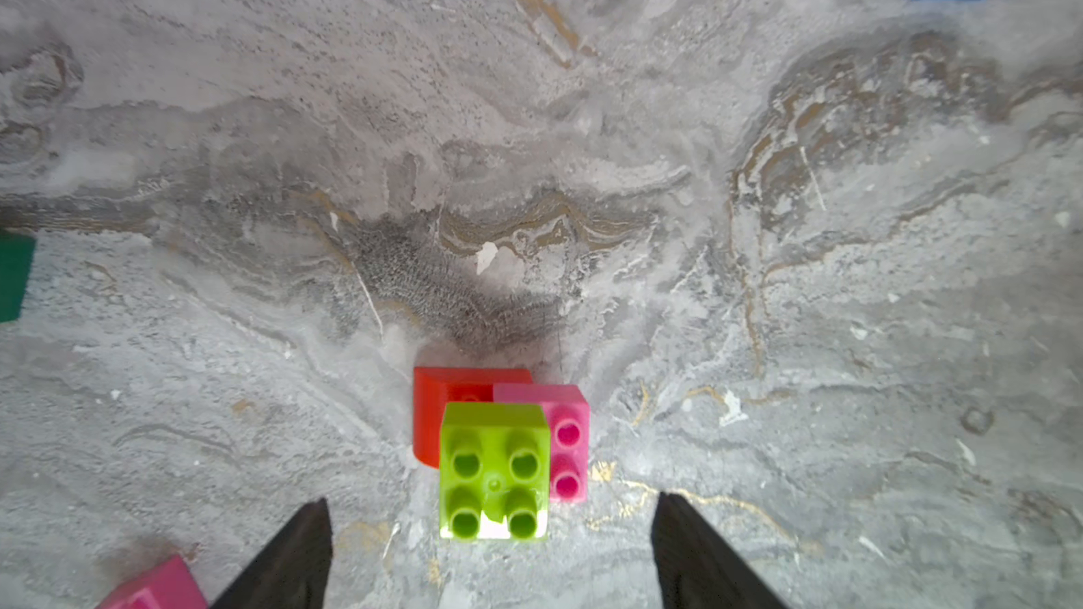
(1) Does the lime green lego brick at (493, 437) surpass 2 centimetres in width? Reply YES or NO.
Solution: YES.
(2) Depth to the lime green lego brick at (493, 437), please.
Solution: 0.132 metres.
